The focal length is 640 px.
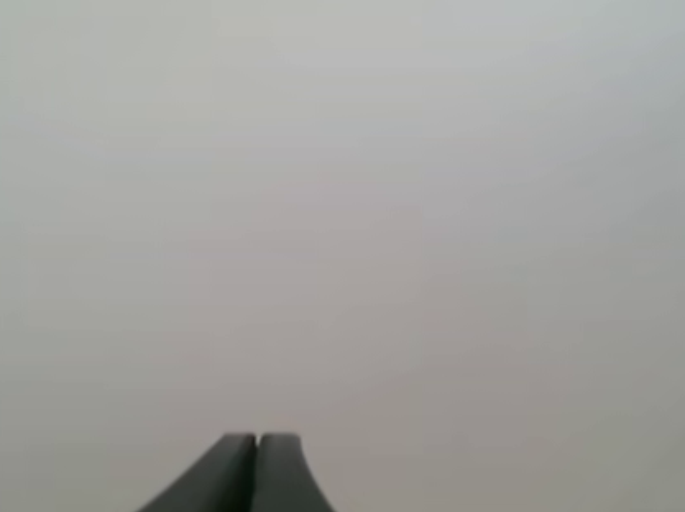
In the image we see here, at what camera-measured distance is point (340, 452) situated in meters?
0.433

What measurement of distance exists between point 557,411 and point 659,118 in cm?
20.1

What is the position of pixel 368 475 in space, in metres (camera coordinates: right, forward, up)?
(0.018, 0.434, -0.153)

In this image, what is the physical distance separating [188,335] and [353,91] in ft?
0.635

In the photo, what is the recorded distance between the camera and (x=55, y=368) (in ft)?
1.399

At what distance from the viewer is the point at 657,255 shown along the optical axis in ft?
1.386

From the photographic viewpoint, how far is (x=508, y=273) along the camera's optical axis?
42.3 cm

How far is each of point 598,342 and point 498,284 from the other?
0.079 metres

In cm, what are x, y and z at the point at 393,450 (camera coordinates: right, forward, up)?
(3.5, 43.3, -13.5)

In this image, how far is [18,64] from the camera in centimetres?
41.1

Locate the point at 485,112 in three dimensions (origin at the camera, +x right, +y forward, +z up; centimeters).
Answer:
(9.1, 41.4, 9.1)

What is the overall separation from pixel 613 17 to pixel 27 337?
0.433 meters

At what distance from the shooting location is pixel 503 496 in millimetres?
437

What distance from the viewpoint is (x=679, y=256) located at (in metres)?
0.423

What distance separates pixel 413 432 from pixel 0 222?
1.018 feet

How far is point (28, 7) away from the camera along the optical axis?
16.10 inches

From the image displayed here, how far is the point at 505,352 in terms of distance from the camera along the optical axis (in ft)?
1.404

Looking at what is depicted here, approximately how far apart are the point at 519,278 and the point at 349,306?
4.50 inches
